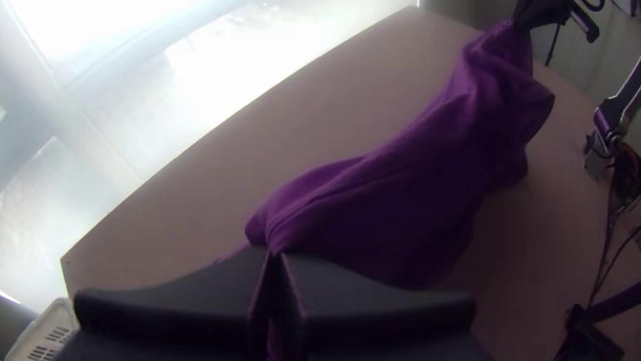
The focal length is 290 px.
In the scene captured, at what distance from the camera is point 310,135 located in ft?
1.69

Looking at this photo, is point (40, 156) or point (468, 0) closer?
point (40, 156)

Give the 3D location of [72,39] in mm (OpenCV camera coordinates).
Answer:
(-445, -267, 333)

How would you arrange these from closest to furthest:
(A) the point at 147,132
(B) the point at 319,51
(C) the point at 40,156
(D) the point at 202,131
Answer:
(C) the point at 40,156 < (A) the point at 147,132 < (D) the point at 202,131 < (B) the point at 319,51

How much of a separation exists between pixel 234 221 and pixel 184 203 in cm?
10.8

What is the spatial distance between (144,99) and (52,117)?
0.22m

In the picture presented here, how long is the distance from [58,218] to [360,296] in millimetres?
759

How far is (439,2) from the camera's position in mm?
1164

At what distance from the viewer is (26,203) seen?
1.264 feet

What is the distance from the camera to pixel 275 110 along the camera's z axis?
564mm

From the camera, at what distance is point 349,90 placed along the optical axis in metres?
0.57

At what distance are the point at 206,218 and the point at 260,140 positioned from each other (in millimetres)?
178

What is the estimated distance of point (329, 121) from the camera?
529 mm

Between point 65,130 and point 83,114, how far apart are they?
2.12 inches

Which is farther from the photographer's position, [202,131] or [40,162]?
[202,131]

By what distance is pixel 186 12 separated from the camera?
48.2 centimetres

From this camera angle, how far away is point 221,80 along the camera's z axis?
64.6cm

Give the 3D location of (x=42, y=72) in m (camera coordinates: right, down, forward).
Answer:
(-0.502, -0.206, 0.313)

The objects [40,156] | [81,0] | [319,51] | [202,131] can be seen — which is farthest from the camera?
[319,51]

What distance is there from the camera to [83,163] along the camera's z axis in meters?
0.47

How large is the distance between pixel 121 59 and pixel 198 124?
0.870ft

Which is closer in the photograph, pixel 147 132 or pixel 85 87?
pixel 85 87

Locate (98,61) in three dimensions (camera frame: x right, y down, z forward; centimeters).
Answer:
(-42.2, -23.7, 40.0)
